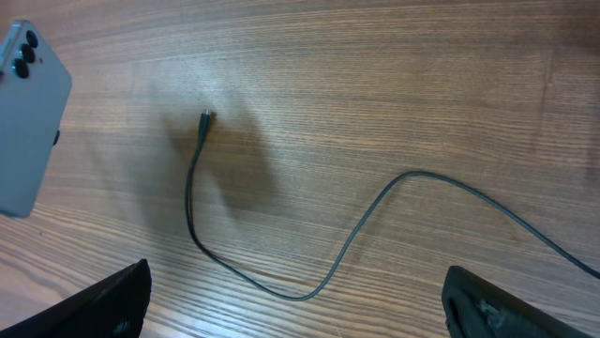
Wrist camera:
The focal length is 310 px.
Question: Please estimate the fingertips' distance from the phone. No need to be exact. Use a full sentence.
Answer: The phone sits 0.28 m from the gripper's fingertips.

